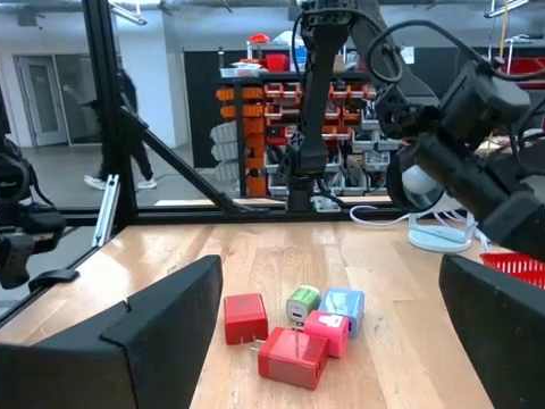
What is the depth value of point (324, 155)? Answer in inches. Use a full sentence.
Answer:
The depth of point (324, 155) is 28.1 in.
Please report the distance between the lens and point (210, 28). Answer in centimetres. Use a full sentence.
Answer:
Point (210, 28) is at a depth of 466.3 cm.
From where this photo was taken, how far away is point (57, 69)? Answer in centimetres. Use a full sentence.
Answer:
Point (57, 69) lies at roughly 488.5 cm from the camera.
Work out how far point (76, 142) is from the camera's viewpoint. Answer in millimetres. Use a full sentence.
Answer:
The z-distance from the camera to point (76, 142) is 5246 mm.
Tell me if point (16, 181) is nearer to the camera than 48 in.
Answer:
yes
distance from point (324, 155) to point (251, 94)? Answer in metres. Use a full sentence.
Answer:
The real-world distance between point (324, 155) and point (251, 94) is approximately 1.981 m.
